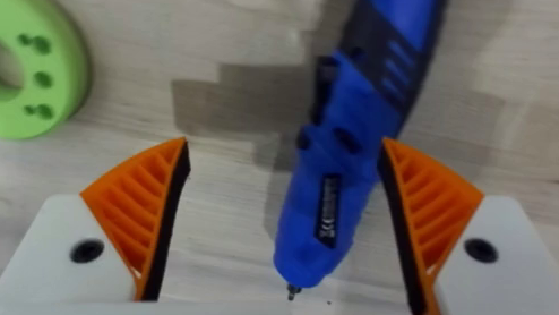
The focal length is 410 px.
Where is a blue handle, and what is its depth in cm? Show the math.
Pixel: (370, 77)
Opposite edges: (315, 103), (398, 132)
Size in pixels = √((398 − 315)² + (132 − 103)²) = 88 px
True size ≈ 4.4 cm
Distance from the camera = focal length × true size ÷ size in pixels = 410 × 4.4 ÷ 88 = 20.5 cm
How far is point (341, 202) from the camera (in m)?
0.224
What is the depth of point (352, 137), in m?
0.208
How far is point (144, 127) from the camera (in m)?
0.257
